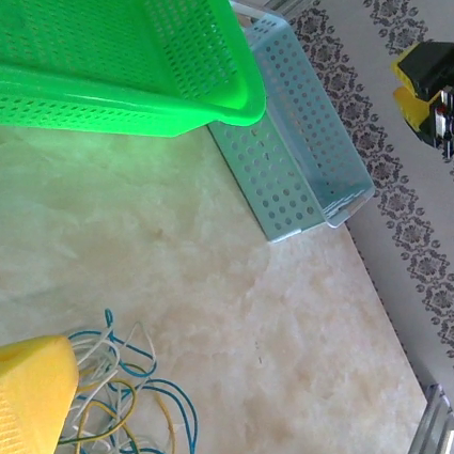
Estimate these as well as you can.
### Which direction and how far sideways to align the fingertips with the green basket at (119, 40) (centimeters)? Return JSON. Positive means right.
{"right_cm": -16.9}

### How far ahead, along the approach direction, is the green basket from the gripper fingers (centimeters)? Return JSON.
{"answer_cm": 38.6}

